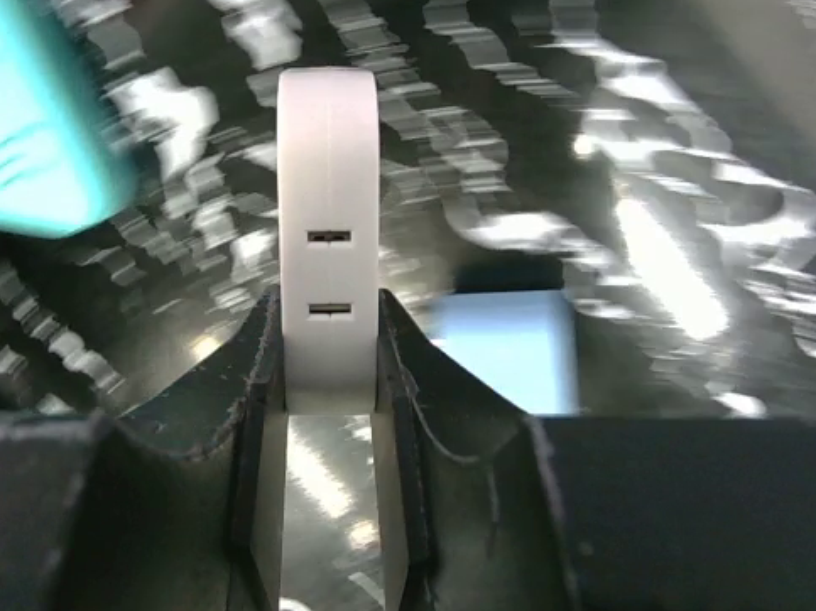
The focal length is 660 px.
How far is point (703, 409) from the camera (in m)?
0.233
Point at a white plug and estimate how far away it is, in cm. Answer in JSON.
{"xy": [328, 113], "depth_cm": 10.7}
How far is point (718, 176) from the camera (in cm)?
20.9
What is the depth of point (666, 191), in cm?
21.5
